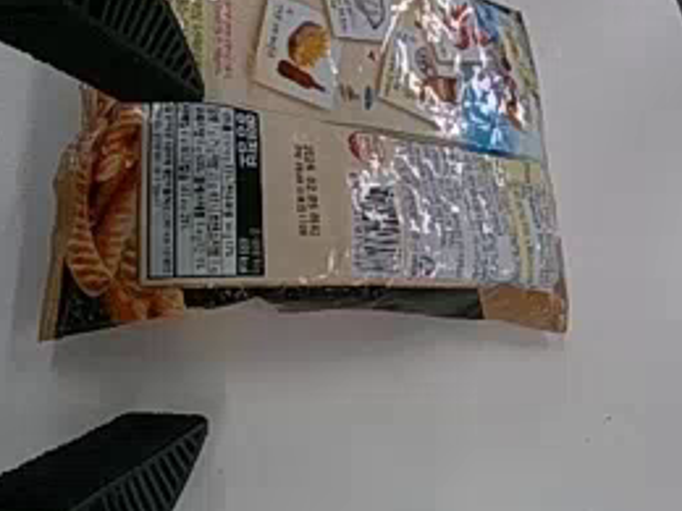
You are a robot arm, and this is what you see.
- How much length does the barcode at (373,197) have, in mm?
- About 34 mm, I think.
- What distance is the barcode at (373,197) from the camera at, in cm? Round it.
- Somewhere near 21 cm.
